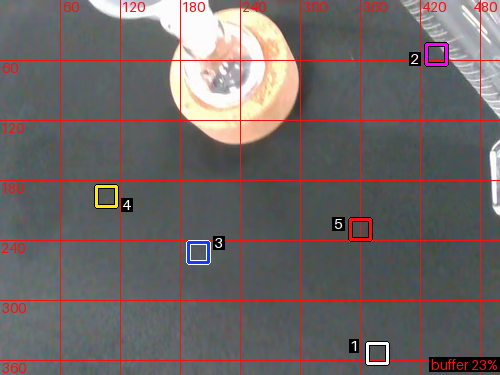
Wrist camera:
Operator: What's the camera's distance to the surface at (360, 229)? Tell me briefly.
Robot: 0.290 meters.
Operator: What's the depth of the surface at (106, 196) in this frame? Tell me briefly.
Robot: About 0.351 meters.
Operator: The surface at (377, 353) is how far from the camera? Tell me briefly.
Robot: 0.272 meters or so.
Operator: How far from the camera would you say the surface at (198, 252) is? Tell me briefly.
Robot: About 0.320 meters from the camera.
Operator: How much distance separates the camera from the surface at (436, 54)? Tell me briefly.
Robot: Depth: 0.299 meters.
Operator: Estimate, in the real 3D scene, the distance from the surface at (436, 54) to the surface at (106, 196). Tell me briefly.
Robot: Roughly 0.244 meters in a straight line.
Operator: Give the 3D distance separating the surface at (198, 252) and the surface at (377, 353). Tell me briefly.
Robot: Close to 0.128 meters.
